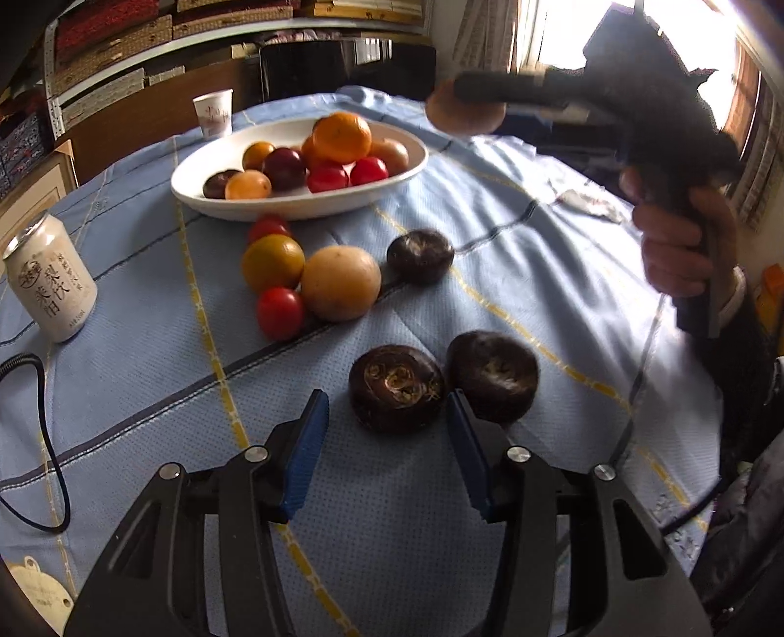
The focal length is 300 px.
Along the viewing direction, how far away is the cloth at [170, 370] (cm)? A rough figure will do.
13
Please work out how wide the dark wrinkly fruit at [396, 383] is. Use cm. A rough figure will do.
4
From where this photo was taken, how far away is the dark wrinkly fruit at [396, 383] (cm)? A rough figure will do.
12
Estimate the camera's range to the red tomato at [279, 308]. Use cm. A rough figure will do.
14
